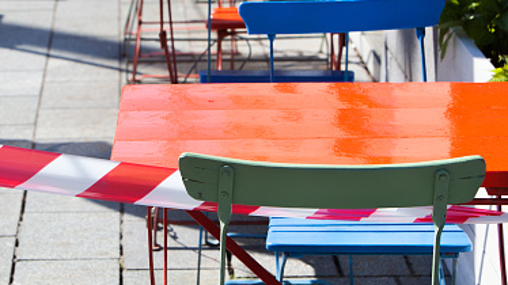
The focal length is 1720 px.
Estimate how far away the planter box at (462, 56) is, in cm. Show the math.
Endpoints: (437, 67), (494, 67)
Physical size ~ 22.5 cm
Size in the image = 494 - 437 = 57 px
Depth = focal length * physical size / size in the image = 1720 * 22.5 / 57 = 678.9 cm
